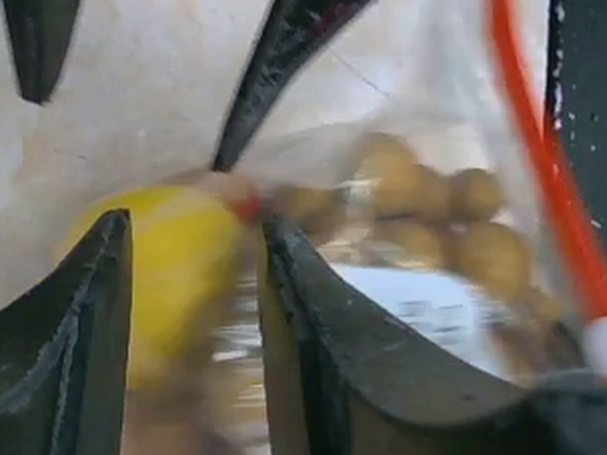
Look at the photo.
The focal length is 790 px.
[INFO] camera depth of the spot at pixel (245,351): 8.6 inches
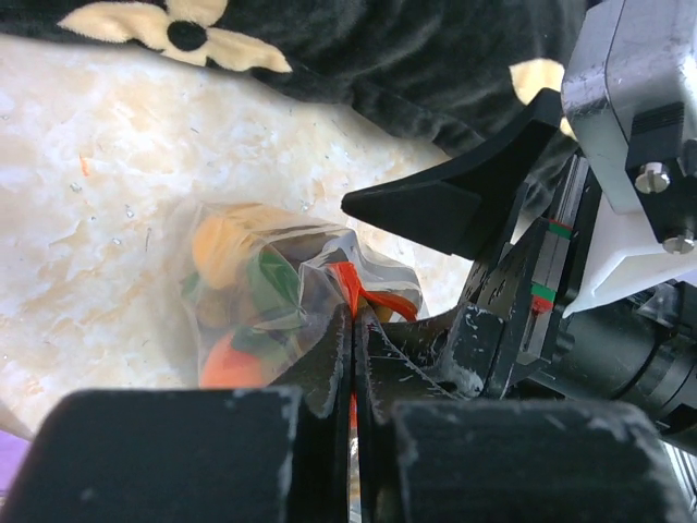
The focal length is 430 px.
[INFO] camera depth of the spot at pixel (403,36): 13.7 inches
